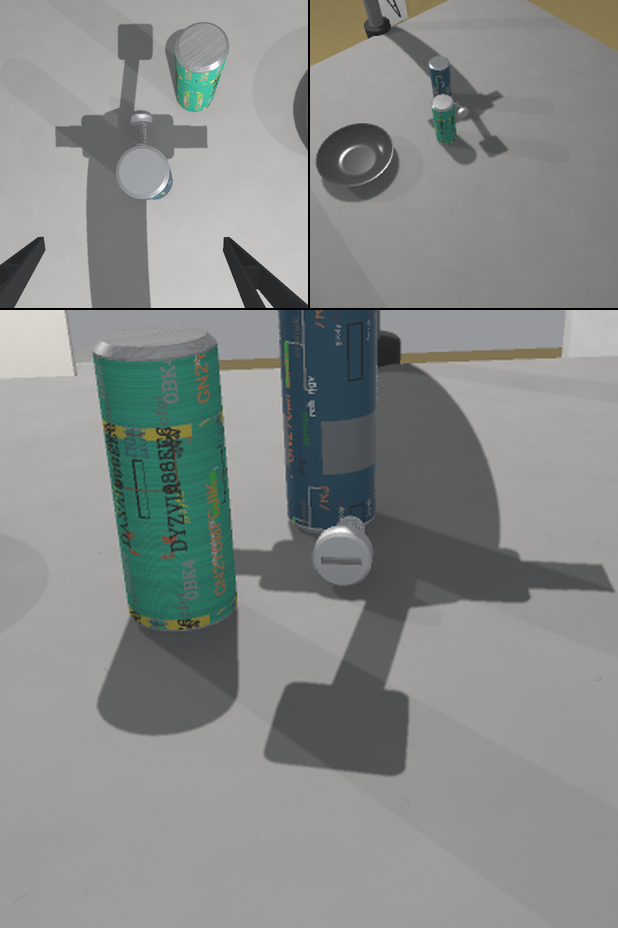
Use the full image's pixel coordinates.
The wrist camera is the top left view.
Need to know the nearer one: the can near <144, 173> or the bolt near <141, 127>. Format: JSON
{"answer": "can"}
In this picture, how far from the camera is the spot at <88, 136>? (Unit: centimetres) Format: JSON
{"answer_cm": 42.5}
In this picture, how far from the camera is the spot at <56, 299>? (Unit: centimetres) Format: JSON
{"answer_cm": 38.9}
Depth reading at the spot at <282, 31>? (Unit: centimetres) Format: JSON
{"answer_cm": 42.5}
